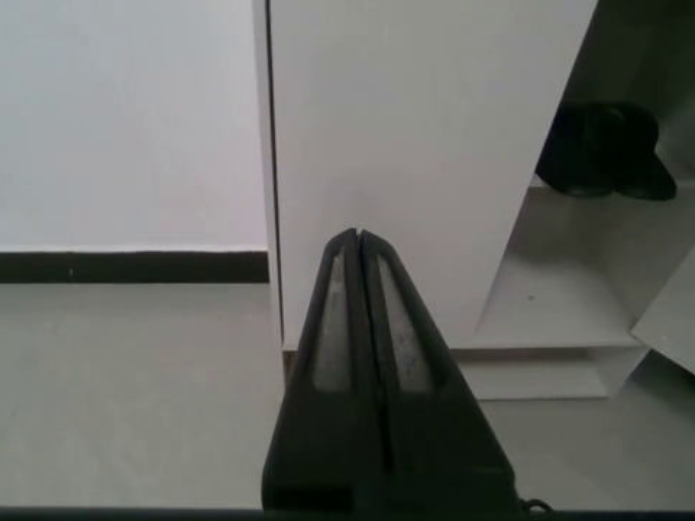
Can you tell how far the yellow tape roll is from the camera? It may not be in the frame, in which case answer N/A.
N/A
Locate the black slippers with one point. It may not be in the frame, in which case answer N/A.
(604, 145)
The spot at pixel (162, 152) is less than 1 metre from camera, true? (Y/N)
Y
